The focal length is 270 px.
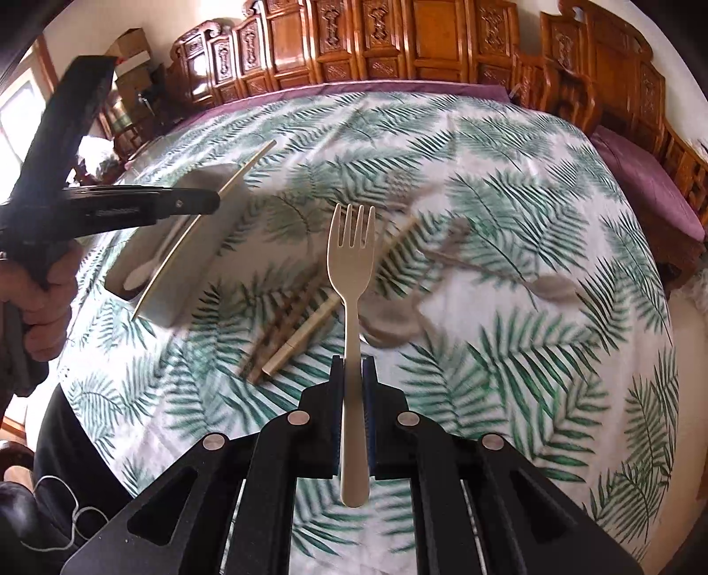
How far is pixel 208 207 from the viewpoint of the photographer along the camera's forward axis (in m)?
0.174

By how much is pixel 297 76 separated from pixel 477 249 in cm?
136.4

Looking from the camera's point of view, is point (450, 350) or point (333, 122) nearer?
point (450, 350)

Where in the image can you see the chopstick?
(190, 230)

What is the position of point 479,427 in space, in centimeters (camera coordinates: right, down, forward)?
(8.4, 8.5, 15.2)

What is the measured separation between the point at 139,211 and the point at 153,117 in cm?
192.9

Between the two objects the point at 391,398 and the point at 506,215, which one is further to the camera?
the point at 506,215

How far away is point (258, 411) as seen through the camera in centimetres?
18.2

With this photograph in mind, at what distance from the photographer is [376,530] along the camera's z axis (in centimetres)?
12.6

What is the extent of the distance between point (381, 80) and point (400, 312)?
3.715 feet

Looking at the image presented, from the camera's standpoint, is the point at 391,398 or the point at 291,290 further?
the point at 291,290

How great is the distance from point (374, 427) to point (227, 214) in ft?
0.936

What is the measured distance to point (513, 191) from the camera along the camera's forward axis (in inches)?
10.18

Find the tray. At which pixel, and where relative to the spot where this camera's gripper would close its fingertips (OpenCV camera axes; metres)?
[208,248], offset (-0.158, -0.091, 0.134)

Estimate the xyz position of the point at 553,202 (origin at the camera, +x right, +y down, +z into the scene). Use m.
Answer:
(0.238, -0.114, 0.243)

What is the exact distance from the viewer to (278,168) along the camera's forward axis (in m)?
0.351

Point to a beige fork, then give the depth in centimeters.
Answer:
(352,282), 14.6 centimeters

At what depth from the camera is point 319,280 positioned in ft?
0.766

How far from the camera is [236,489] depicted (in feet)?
0.197

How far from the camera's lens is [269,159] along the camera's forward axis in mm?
375
